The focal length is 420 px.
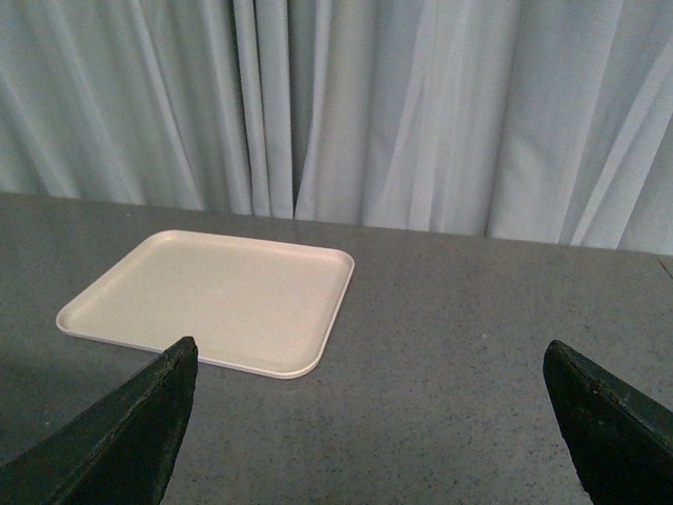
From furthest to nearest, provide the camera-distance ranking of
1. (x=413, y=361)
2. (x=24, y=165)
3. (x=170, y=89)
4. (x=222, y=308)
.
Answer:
1. (x=24, y=165)
2. (x=170, y=89)
3. (x=222, y=308)
4. (x=413, y=361)

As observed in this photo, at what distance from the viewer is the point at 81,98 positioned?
648 millimetres

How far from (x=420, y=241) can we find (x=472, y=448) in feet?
1.121

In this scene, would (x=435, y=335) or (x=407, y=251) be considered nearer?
(x=435, y=335)

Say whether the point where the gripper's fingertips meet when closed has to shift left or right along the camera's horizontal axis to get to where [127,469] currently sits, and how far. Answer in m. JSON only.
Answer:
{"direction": "left", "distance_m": 0.044}

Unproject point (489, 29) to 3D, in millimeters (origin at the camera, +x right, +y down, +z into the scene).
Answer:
(181, -269, 491)

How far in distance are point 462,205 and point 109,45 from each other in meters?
0.577

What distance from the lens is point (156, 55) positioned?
1.917ft

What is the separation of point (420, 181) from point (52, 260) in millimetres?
539

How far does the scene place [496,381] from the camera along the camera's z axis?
15.68 inches

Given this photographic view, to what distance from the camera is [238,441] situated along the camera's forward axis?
34.9 cm

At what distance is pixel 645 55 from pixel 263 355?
1.681ft

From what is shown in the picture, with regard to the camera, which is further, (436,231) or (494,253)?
(436,231)

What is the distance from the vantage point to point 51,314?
0.494 metres

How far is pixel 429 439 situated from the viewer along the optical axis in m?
0.348

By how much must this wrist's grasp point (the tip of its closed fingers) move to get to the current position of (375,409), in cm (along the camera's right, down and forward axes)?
(2.7, 11.4, 27.4)

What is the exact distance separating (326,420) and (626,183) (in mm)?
472

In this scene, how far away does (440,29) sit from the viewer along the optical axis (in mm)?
473

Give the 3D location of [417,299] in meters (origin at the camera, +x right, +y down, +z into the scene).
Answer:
(0.098, 0.050, 0.506)

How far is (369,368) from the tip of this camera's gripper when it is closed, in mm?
327

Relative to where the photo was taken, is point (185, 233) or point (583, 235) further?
point (185, 233)

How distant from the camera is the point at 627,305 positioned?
490 mm

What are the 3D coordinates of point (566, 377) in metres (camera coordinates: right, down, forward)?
(0.050, 0.026, 0.090)

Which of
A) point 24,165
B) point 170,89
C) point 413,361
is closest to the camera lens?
point 413,361

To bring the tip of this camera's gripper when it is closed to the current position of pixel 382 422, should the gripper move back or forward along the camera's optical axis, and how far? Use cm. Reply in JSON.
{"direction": "forward", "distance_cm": 26.2}

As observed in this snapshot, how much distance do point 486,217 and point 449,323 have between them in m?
0.232

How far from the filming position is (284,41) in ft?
1.765
